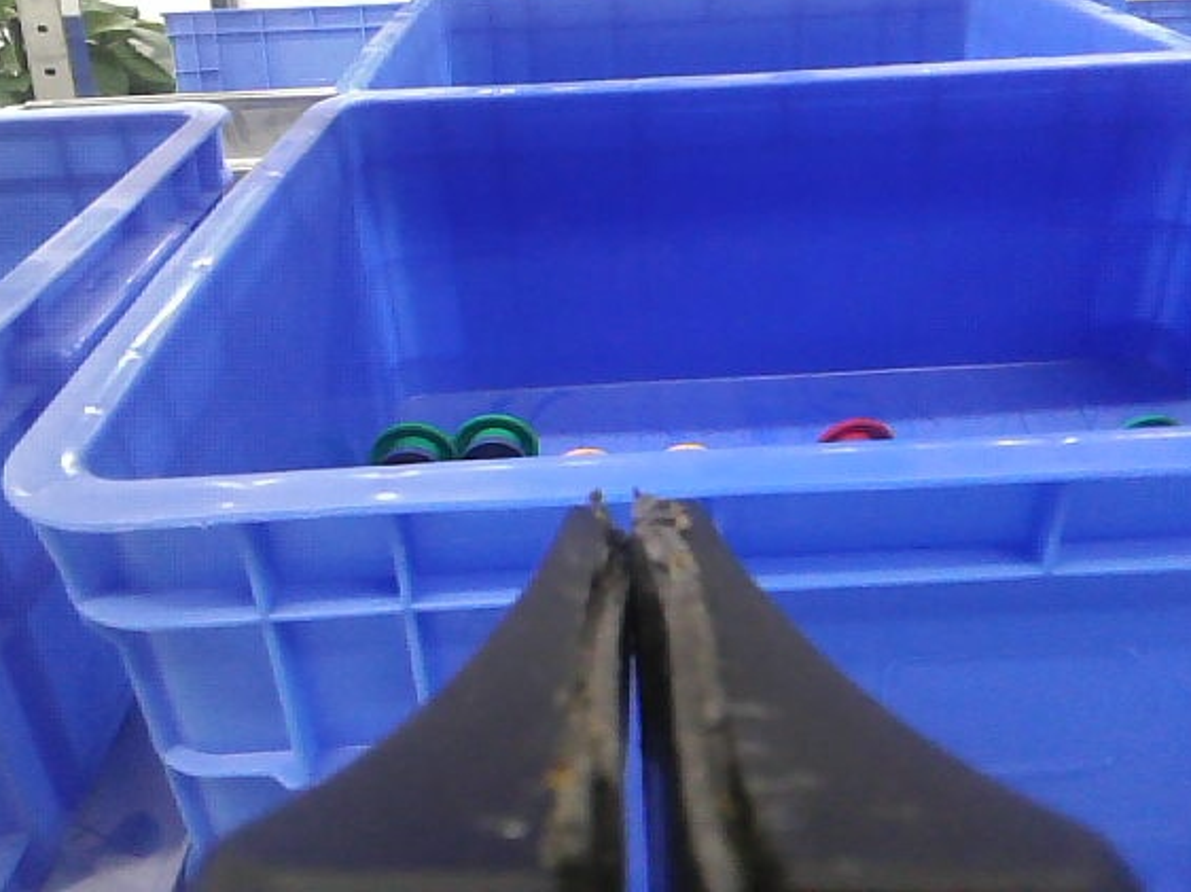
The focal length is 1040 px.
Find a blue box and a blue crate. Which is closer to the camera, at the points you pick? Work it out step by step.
Blue box: at (617, 32), depth ≈ 79.1 cm
Blue crate: at (24, 696), depth ≈ 29.1 cm
Compare the depths: 29.1 < 79.1
Closer: blue crate
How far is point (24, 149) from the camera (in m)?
0.479
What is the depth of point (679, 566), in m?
0.102
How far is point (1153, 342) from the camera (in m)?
0.539
